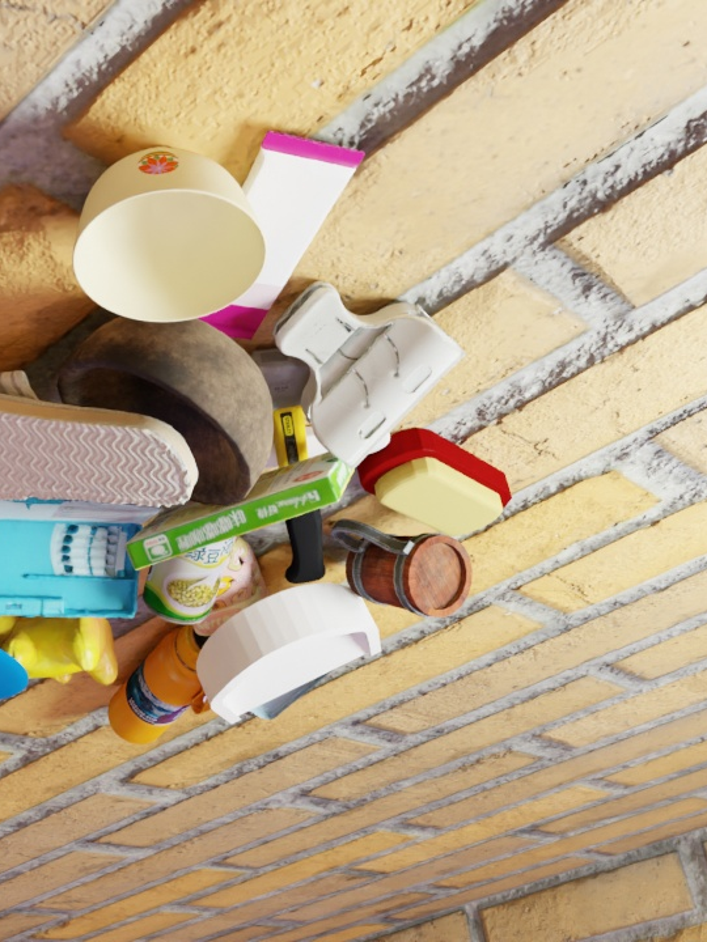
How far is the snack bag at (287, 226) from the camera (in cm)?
82.5
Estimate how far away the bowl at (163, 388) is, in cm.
87.5
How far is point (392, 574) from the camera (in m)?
1.139
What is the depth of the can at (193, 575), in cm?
109.0
